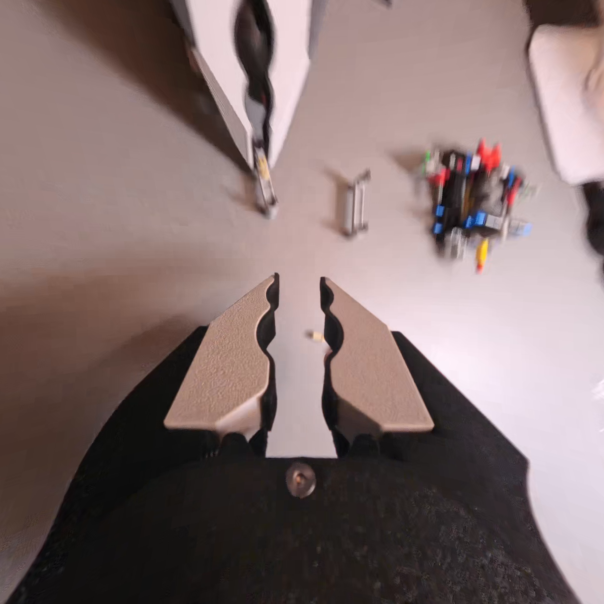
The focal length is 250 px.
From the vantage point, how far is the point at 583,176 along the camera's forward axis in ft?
0.925

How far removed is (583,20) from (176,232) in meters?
0.533

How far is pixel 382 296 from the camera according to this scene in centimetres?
20.9

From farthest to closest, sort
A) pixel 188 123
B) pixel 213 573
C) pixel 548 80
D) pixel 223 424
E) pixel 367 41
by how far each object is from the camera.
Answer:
pixel 548 80, pixel 367 41, pixel 188 123, pixel 223 424, pixel 213 573

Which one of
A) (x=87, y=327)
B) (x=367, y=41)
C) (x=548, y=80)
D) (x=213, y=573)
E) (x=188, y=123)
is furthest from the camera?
(x=548, y=80)

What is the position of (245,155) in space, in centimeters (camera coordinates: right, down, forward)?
(-3.8, -9.9, 17.2)

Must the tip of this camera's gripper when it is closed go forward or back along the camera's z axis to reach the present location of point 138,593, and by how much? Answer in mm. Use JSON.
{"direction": "back", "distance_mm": 116}

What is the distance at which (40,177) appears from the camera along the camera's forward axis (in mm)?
152

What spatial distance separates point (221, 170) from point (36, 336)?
15.3cm

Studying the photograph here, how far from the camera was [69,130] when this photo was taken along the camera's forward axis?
157mm

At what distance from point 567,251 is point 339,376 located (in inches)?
13.59

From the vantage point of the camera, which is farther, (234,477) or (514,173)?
(514,173)

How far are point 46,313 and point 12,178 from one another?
0.081 metres

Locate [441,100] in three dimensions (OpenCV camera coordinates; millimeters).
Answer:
(131, -190, 239)

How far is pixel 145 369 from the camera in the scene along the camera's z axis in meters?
0.161

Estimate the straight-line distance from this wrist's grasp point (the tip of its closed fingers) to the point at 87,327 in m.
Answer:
0.133

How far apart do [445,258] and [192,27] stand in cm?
23.2

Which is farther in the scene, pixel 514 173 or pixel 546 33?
pixel 546 33

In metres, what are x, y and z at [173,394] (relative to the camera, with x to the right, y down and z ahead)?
(-0.036, 0.026, 0.070)

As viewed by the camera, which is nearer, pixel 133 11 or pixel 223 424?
pixel 223 424

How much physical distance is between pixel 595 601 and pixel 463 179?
16.73 inches

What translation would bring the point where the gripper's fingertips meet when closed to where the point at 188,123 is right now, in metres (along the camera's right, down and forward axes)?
(-0.079, -0.110, 0.024)

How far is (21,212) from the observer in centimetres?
14.8

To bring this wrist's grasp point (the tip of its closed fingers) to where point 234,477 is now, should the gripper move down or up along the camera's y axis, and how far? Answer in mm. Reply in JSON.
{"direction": "down", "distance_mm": 49}

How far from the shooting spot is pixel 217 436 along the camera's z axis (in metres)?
0.063

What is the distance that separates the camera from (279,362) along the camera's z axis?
0.183 m

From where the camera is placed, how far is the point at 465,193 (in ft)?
0.735
